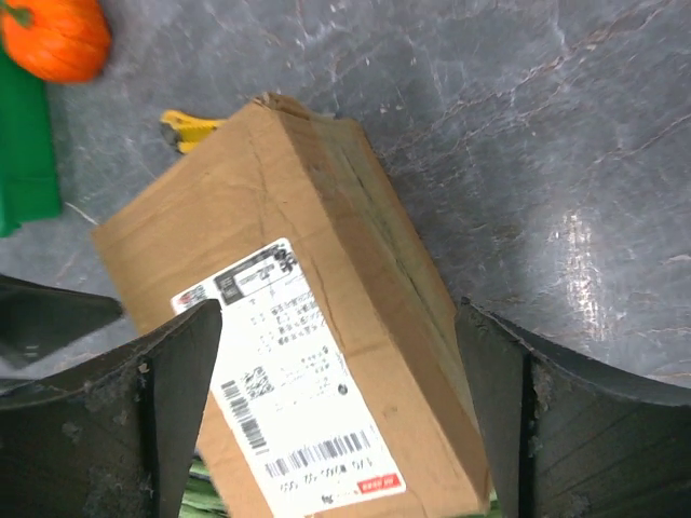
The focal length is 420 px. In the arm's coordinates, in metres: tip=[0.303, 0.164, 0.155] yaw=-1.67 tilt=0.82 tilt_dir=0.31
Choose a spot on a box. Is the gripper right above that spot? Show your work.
Box: pixel (337, 416)
Where the gripper would land: (375, 287)
Error right in the image ~ -0.016 m
Error up in the image ~ -0.061 m
Image right, in the arm's axes = (cos(yaw), sin(yaw)) = (cos(-1.67), sin(-1.67)) = (-0.099, -0.995)
Image up, in the arm's axes = (-sin(yaw), cos(yaw)) = (0.995, -0.099)
Move = error right * image right + error up * image up = -0.016 * (-0.099, -0.995) + (-0.061) * (0.995, -0.099) = (-0.059, 0.022) m
Goal = tip + move = (0.303, 0.164) + (-0.059, 0.022) = (0.244, 0.186) m
Distance to move = sqrt((-0.059)**2 + 0.022**2) = 0.063 m
Lined up (within 0.02 m)? 0.063 >= 0.02, so no
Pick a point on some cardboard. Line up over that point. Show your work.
Cardboard: pixel (296, 175)
Where the gripper would land: (375, 287)
Error right in the image ~ -0.032 m
Error up in the image ~ 0.049 m
Image right, in the arm's axes = (cos(yaw), sin(yaw)) = (cos(-1.67), sin(-1.67)) = (-0.099, -0.995)
Image up, in the arm's axes = (-sin(yaw), cos(yaw)) = (0.995, -0.099)
Move = error right * image right + error up * image up = -0.032 * (-0.099, -0.995) + 0.049 * (0.995, -0.099) = (0.052, 0.027) m
Goal = tip + move = (0.303, 0.164) + (0.052, 0.027) = (0.355, 0.191) m
Distance to move = sqrt(0.052**2 + 0.027**2) = 0.059 m
Lined up before the move (within 0.02 m)? 0.059 >= 0.02, so no
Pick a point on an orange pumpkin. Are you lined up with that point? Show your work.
Orange pumpkin: pixel (56, 38)
Where the gripper would land: (375, 287)
Error right in the image ~ -0.262 m
Error up in the image ~ 0.157 m
Image right, in the arm's axes = (cos(yaw), sin(yaw)) = (cos(-1.67), sin(-1.67)) = (-0.099, -0.995)
Image up, in the arm's axes = (-sin(yaw), cos(yaw)) = (0.995, -0.099)
Move = error right * image right + error up * image up = -0.262 * (-0.099, -0.995) + 0.157 * (0.995, -0.099) = (0.182, 0.245) m
Goal = tip + move = (0.303, 0.164) + (0.182, 0.245) = (0.485, 0.409) m
Distance to move = sqrt(0.182**2 + 0.245**2) = 0.305 m
Lined up (within 0.02 m)? 0.305 >= 0.02, so no
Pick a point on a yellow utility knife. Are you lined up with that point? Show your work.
Yellow utility knife: pixel (184, 130)
Where the gripper would land: (375, 287)
Error right in the image ~ -0.188 m
Error up in the image ~ 0.093 m
Image right, in the arm's axes = (cos(yaw), sin(yaw)) = (cos(-1.67), sin(-1.67)) = (-0.099, -0.995)
Image up, in the arm's axes = (-sin(yaw), cos(yaw)) = (0.995, -0.099)
Move = error right * image right + error up * image up = -0.188 * (-0.099, -0.995) + 0.093 * (0.995, -0.099) = (0.111, 0.178) m
Goal = tip + move = (0.303, 0.164) + (0.111, 0.178) = (0.414, 0.342) m
Distance to move = sqrt(0.111**2 + 0.178**2) = 0.210 m
Lined up (within 0.02 m)? 0.210 >= 0.02, so no
